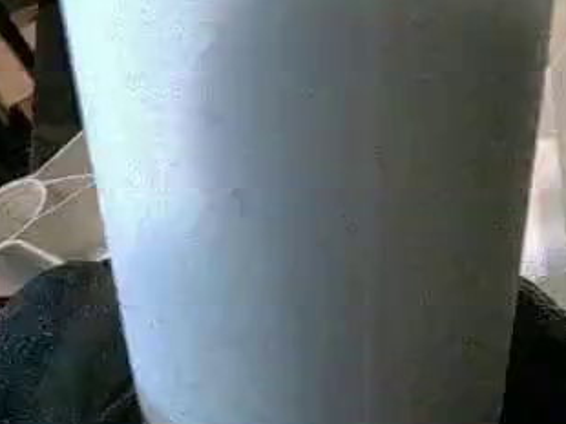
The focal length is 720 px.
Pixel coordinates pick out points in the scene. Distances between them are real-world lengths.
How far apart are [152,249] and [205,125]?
1.3 centimetres

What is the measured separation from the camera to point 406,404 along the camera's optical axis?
6.3 centimetres

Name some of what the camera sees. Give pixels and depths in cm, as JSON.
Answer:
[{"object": "leg", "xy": [302, 172], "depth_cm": 5.2}]

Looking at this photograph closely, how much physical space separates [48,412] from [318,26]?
0.152 feet

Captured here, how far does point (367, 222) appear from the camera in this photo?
54 mm

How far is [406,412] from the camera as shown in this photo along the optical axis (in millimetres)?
64

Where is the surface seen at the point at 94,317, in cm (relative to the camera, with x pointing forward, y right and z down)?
(8.4, -2.2, 1.3)

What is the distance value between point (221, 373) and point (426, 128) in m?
0.03

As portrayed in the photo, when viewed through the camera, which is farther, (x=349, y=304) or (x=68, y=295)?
(x=68, y=295)

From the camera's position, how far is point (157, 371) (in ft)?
0.22

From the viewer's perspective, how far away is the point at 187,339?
6.1 centimetres

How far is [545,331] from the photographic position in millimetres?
84

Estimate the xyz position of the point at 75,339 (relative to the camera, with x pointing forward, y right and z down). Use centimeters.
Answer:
(7.9, -2.3, 1.4)

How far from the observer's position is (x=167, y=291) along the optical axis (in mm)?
61

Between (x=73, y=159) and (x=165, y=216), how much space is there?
14.86 inches

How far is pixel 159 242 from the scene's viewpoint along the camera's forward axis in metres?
0.06

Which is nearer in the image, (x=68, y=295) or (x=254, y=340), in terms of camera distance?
(x=254, y=340)
